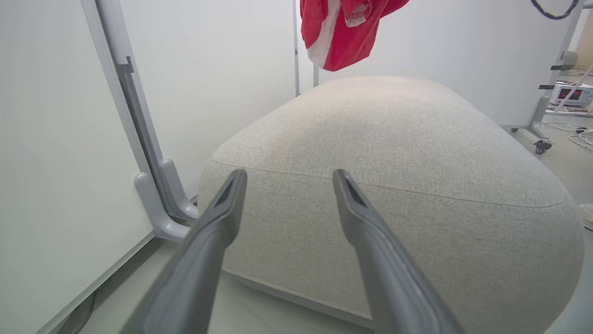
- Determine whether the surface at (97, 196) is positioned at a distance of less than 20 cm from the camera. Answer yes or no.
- No
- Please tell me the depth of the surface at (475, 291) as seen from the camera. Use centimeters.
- 25.9 cm
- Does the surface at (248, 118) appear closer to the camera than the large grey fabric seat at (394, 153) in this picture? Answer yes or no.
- No
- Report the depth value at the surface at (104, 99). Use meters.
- 0.461 m
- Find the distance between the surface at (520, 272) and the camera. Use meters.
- 0.237 m
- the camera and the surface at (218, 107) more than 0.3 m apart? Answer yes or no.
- Yes
